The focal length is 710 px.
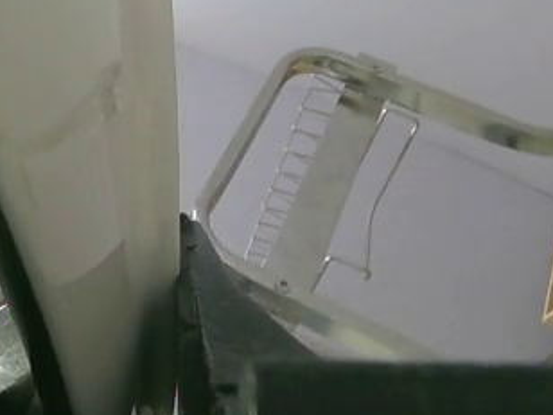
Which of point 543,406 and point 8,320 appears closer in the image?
point 543,406

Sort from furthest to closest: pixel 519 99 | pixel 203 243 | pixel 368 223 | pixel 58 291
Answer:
pixel 368 223
pixel 519 99
pixel 203 243
pixel 58 291

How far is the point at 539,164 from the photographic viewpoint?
3.538 ft

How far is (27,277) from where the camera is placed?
0.212ft

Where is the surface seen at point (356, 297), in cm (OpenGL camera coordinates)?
(10.7, -12.2, -101.0)

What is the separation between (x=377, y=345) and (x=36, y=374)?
1.042 ft

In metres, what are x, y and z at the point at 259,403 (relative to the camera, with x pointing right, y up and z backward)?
(-0.001, -0.009, -0.034)

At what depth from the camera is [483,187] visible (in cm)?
111.2

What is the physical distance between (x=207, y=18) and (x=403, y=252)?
1.472ft

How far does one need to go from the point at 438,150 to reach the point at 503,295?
9.16 inches

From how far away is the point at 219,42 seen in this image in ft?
3.599

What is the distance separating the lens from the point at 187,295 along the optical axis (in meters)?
0.101

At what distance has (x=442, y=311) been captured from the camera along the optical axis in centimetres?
102.7

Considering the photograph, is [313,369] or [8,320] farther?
[8,320]

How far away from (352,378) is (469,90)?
3.253ft

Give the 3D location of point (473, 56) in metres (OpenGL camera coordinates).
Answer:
(0.245, 0.191, -0.920)

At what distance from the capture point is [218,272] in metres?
0.112

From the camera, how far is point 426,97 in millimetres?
502

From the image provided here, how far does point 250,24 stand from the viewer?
3.387ft

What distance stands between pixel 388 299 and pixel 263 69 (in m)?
0.398

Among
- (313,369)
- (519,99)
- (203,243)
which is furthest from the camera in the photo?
(519,99)

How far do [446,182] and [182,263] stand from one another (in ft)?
3.364

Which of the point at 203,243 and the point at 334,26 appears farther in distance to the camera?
the point at 334,26
